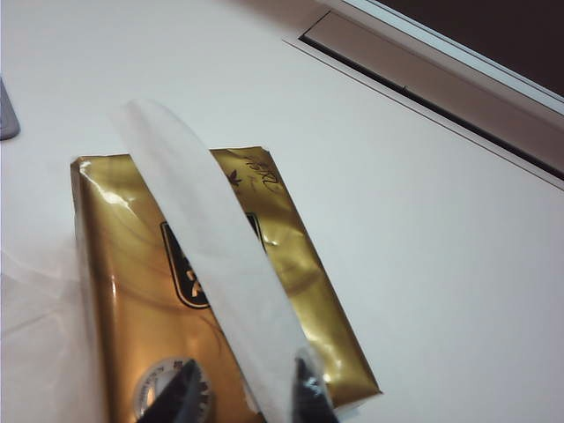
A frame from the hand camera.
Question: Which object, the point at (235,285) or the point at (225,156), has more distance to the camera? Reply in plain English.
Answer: The point at (225,156) is the farther one.

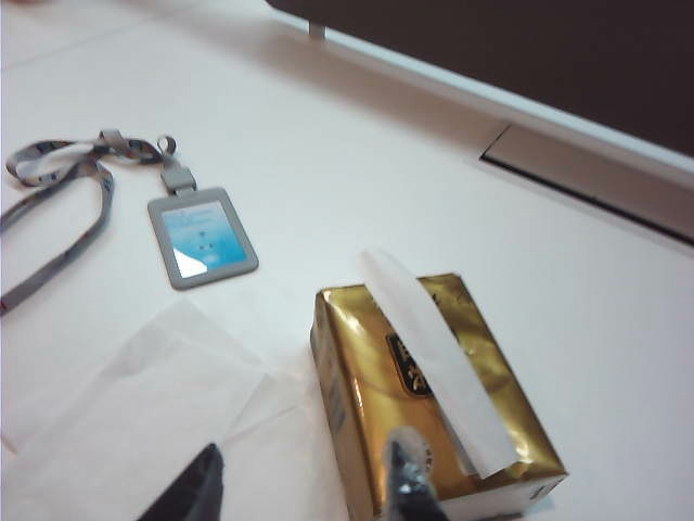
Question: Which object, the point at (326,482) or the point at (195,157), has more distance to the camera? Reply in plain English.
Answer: The point at (195,157) is the farther one.

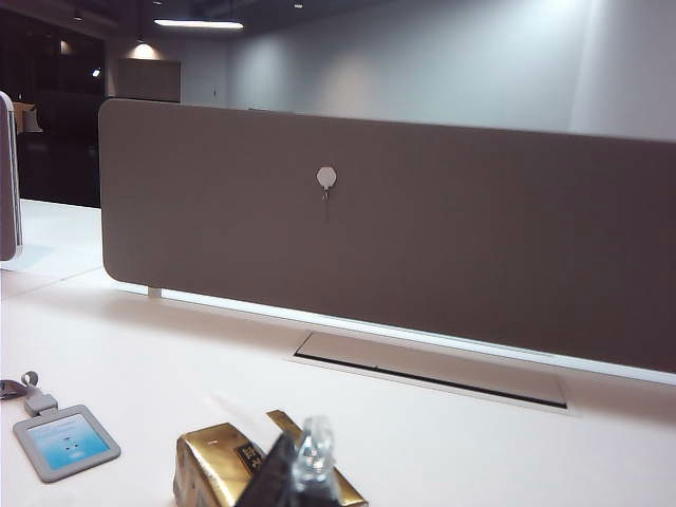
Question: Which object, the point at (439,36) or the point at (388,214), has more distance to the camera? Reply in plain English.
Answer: The point at (439,36) is the farther one.

